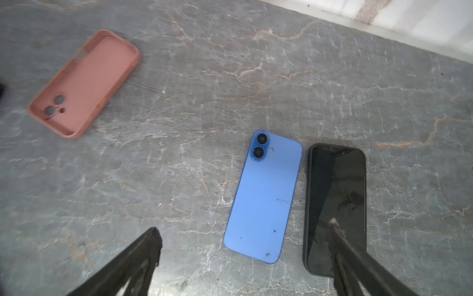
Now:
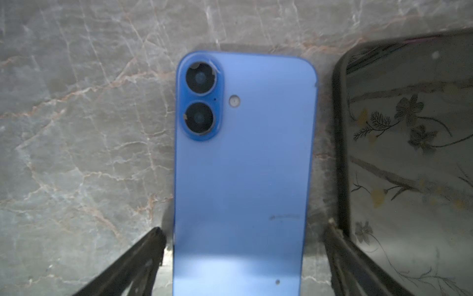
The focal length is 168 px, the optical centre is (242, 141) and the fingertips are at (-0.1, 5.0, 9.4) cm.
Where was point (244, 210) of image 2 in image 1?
[267, 192]
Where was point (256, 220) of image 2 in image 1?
[270, 198]
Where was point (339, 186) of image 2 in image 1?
[306, 195]
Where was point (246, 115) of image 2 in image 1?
[275, 156]
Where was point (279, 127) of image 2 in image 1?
[286, 163]
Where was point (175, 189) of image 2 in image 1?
[242, 176]
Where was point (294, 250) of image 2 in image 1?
[284, 217]
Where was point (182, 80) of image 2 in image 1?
[255, 138]
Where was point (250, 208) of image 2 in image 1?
[269, 193]
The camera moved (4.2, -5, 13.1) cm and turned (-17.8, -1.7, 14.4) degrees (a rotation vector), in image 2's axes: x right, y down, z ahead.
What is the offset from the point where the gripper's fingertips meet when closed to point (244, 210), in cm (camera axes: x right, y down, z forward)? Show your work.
Match in image 1: (267, 192)
Lens distortion: small
Without the rotation = (267, 192) rotated by (17.8, 1.7, -14.4) degrees = (276, 131)
Disparity in y = 131 - 210 = -79 px
Pixels from centre = 131 - 141 = -10 px
Depth = (focal length * move down - pixels from centre * move ahead) / disparity = (168 * (-5) - (-10) * 13.1) / (-79) = (-840 - (-131)) / (-79) = -709 / (-79) = 9.0 cm
Right of the camera ≈ 0.1 cm
Down from the camera ≈ 3.4 cm
From the fingertips = (right, down, depth) - fingertips = (0.1, 3.4, 9.0) - (-0.1, 5.0, 9.4) = (0.2, -1.6, -0.4) cm
Between the fingers? maybe
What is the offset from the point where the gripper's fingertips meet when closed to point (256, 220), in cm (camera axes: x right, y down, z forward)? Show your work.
Match in image 1: (270, 198)
Lens distortion: small
Without the rotation = (270, 198) rotated by (17.8, 1.7, -14.4) degrees = (280, 136)
Disparity in y = 136 - 220 = -84 px
Pixels from centre = 136 - 141 = -5 px
Depth = (focal length * move down - pixels from centre * move ahead) / disparity = (168 * (-5) - (-5) * 13.1) / (-84) = (-840 - (-65.5)) / (-84) = -774.5 / (-84) = 9.2 cm
Right of the camera ≈ 0.7 cm
Down from the camera ≈ 4.1 cm
From the fingertips = (right, down, depth) - fingertips = (0.7, 4.1, 9.2) - (-0.1, 5.0, 9.4) = (0.8, -0.9, -0.2) cm
Between the fingers? yes
